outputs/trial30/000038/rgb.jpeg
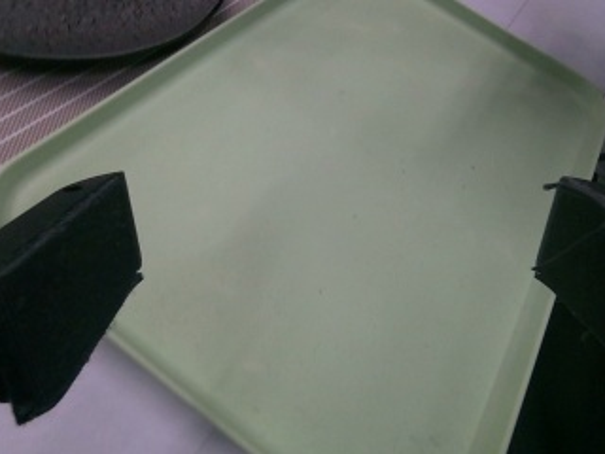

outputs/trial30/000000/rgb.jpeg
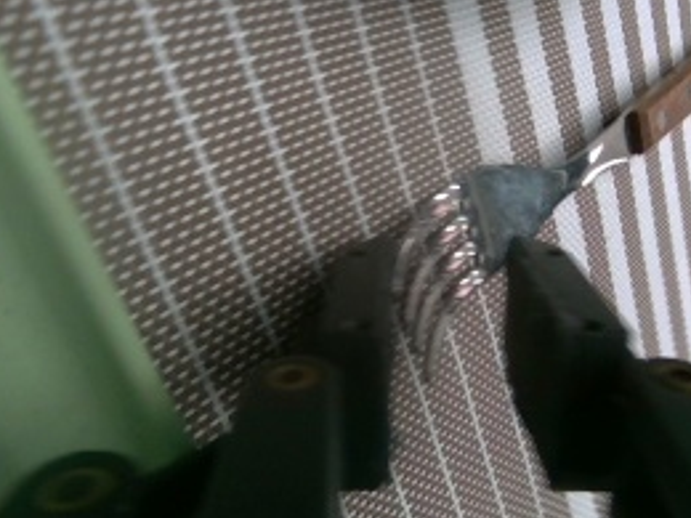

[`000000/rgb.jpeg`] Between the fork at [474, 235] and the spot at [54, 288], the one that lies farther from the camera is the fork at [474, 235].
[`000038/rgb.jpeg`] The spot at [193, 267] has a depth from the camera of 20.5 cm.
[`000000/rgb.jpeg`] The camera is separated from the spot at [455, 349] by 12.5 cm.
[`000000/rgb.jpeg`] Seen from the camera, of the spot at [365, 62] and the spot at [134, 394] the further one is the spot at [365, 62].
